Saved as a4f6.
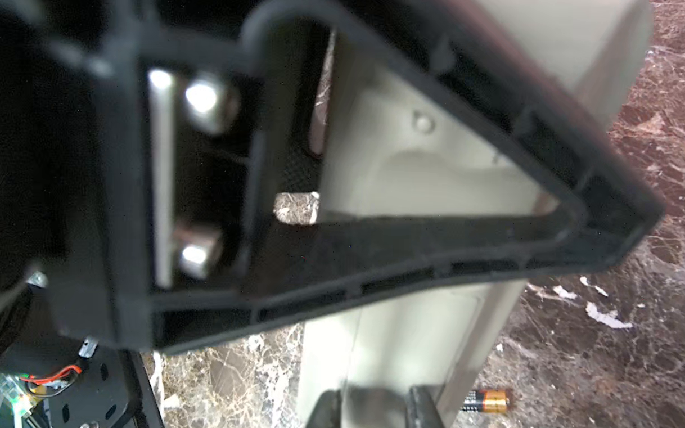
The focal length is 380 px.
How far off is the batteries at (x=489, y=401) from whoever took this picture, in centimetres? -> 19.7 centimetres.
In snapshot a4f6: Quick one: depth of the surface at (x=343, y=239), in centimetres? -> 6.3 centimetres.
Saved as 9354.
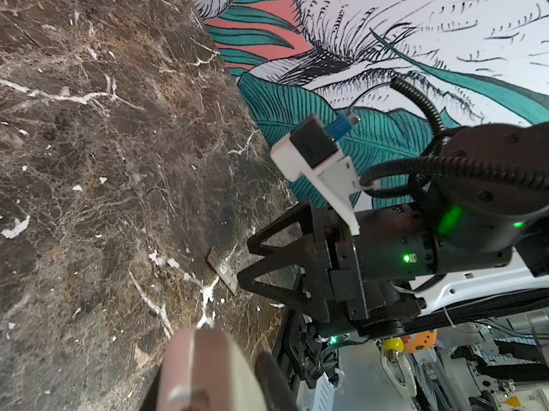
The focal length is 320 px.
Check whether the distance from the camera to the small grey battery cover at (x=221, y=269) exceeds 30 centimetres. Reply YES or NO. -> YES.
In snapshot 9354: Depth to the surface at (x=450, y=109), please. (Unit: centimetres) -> 66.7 centimetres.
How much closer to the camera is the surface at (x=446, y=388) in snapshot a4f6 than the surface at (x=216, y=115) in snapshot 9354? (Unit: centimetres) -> 42.4 centimetres.
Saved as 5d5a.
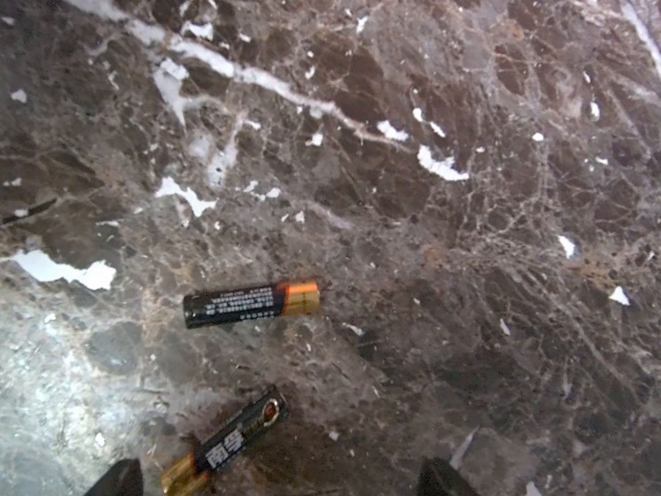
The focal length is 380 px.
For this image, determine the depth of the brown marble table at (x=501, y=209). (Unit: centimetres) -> 15.4 centimetres.
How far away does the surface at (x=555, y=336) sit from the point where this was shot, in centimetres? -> 15.4 centimetres.
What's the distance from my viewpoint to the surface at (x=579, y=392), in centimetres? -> 15.3 centimetres.
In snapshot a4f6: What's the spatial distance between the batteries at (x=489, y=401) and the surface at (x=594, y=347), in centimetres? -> 6.0 centimetres.
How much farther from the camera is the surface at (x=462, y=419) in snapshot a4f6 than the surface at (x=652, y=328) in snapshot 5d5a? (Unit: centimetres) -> 3.9 centimetres.
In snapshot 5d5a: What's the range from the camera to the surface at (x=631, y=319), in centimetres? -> 16.4 centimetres.
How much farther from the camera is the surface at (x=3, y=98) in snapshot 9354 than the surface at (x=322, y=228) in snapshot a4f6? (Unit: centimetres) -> 13.6 centimetres.
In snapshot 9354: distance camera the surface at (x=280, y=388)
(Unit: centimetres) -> 8.0 centimetres.
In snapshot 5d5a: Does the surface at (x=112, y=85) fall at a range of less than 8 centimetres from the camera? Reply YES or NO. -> NO.
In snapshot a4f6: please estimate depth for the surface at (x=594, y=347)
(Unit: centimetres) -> 19.0 centimetres.
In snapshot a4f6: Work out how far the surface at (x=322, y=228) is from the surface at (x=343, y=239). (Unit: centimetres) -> 0.4 centimetres.
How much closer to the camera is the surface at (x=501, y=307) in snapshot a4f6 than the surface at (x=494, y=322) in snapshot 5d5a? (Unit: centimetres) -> 6.6 centimetres.
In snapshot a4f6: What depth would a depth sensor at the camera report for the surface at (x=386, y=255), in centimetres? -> 6.0 centimetres.
